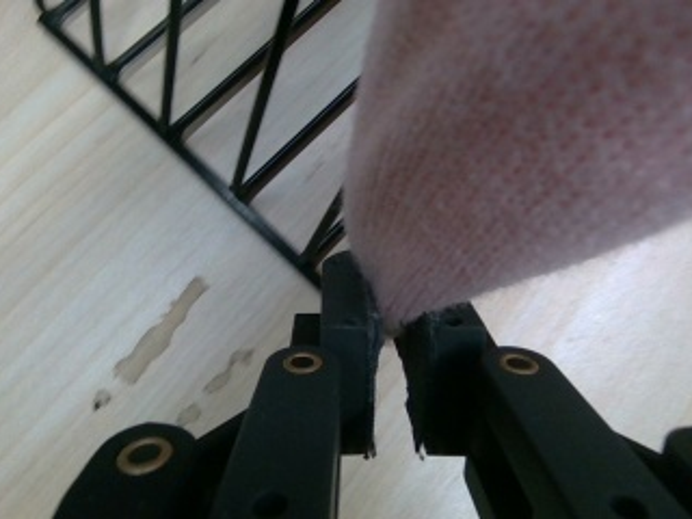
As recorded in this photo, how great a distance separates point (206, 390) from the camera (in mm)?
147

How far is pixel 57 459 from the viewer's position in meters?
0.141

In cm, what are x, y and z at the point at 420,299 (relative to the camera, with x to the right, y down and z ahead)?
(1.3, 0.7, 8.3)

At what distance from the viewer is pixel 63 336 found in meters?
0.147

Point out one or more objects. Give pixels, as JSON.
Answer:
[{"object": "knit hat", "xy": [550, 139]}]

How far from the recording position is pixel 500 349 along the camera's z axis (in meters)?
0.078

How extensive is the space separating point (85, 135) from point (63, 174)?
0.015 m

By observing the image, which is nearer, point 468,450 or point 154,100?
point 468,450

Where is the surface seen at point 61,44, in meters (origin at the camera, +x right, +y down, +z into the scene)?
(-0.102, -0.077, 0.165)

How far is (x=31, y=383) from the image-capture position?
0.473ft

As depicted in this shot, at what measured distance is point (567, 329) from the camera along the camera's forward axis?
156 mm

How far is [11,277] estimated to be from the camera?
5.90 inches

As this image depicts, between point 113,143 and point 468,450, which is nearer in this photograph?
point 468,450

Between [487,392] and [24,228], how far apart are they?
0.509 ft

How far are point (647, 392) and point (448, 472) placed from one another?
0.071 m

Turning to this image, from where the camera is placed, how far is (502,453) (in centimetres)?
6.7

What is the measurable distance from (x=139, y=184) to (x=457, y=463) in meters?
0.138

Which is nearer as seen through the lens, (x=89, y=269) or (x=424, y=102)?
(x=424, y=102)
